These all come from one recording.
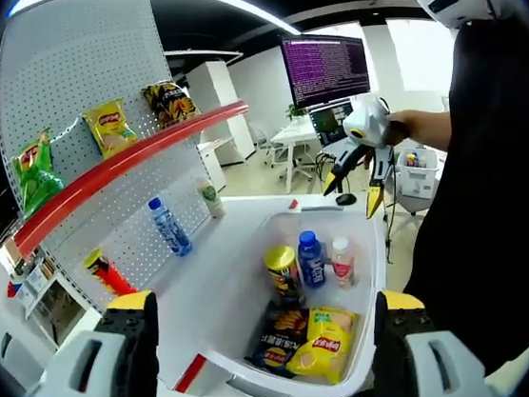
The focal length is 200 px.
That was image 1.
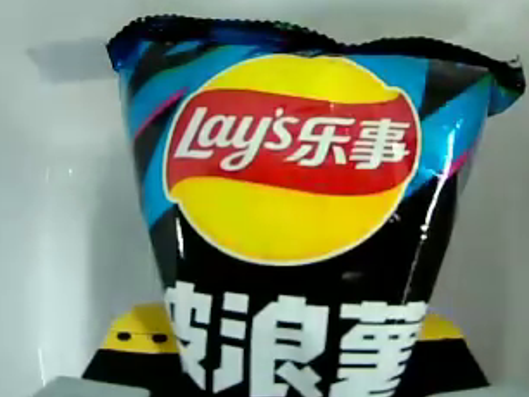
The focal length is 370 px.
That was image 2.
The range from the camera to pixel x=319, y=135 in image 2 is 7.0 cm.
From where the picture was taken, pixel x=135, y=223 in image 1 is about 55.2 cm away.
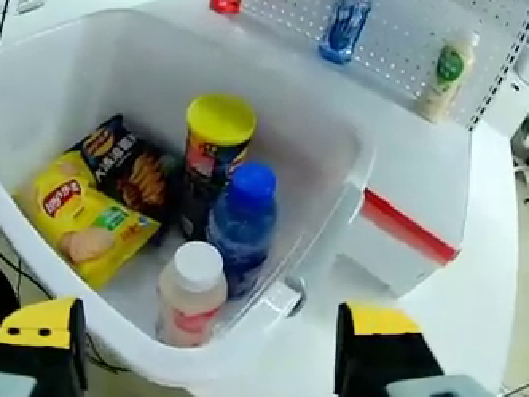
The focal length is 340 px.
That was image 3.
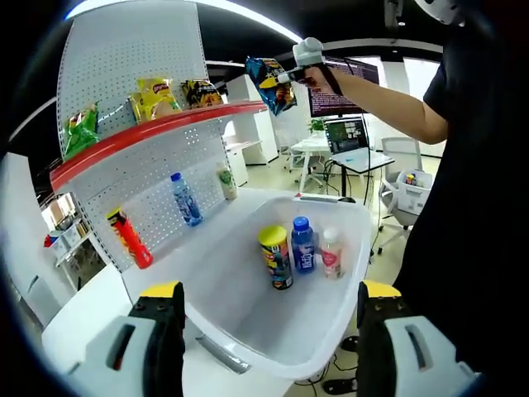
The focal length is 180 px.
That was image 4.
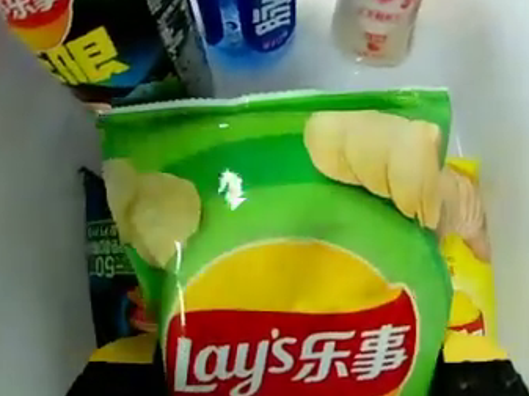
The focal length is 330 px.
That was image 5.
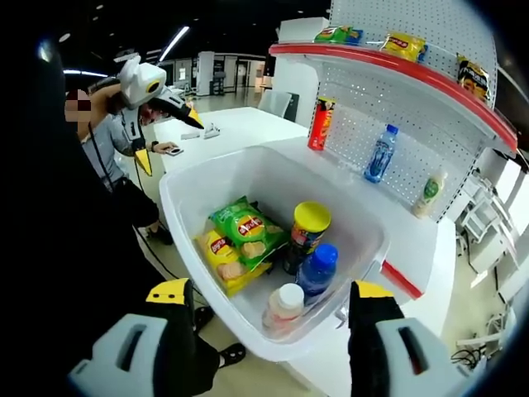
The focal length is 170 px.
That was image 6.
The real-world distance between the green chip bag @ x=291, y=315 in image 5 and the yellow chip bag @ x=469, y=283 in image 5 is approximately 10.5 cm.
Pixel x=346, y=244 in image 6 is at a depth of 35.0 cm.
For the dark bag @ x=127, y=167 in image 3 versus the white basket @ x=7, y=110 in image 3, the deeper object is the dark bag.
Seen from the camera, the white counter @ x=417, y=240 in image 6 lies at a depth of 34.5 cm.
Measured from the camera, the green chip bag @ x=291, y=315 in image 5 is 7.4 cm away.
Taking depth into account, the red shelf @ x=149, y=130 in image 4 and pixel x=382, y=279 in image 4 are 160.6 cm apart.
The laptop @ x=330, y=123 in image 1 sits 100.6 cm from the camera.
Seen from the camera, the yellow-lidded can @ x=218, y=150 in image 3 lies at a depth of 32.1 cm.
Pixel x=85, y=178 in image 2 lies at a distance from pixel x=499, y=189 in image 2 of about 23.8 cm.
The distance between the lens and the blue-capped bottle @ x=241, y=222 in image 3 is 30.0 cm.
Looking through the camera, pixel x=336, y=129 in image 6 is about 65.6 cm away.
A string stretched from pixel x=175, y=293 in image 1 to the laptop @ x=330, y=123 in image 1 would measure 105.6 cm.
